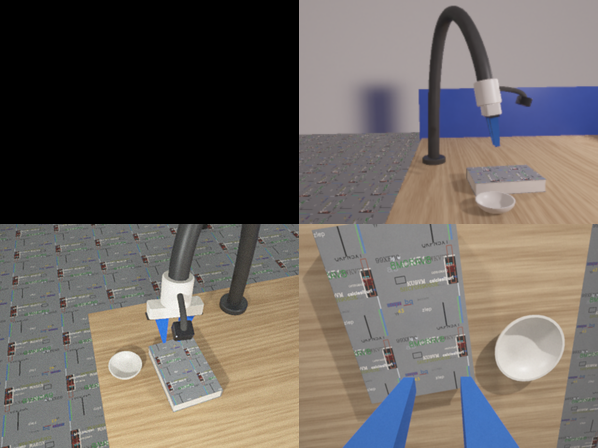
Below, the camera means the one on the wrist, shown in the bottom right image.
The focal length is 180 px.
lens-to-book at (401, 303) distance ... 19.2 centimeters
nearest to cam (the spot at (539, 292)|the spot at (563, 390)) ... The spot at (539, 292)
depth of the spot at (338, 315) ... 22.5 centimeters
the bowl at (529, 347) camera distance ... 25.6 centimeters
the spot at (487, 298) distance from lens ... 23.3 centimeters
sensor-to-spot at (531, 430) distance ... 30.8 centimeters
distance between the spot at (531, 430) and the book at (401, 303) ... 29.8 centimeters
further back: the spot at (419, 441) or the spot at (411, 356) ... The spot at (419, 441)
